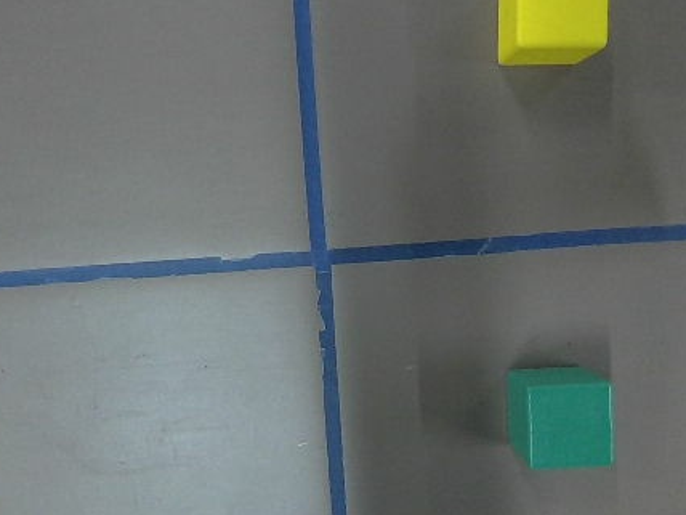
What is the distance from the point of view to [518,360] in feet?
1.56

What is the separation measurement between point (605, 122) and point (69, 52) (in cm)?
33.2

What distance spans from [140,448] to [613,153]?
1.153ft

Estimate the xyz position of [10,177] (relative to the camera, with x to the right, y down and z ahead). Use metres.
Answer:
(-0.207, -0.050, 0.458)

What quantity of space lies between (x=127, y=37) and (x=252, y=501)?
0.991 ft

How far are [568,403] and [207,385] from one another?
0.719ft

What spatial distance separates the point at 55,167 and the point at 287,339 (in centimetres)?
18.0

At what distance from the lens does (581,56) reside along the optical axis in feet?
1.45

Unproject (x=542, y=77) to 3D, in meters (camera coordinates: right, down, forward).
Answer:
(0.122, -0.110, 0.467)

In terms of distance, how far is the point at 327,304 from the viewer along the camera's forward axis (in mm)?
469

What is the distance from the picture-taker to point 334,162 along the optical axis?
465mm

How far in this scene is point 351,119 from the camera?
1.522 ft

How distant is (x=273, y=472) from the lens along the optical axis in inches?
18.65

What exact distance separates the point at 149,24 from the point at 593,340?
33.9 centimetres

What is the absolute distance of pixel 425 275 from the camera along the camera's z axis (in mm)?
471

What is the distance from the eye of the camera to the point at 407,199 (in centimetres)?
46.8

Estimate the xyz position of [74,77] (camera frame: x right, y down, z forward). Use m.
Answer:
(-0.165, -0.110, 0.457)

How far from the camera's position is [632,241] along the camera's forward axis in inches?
18.65
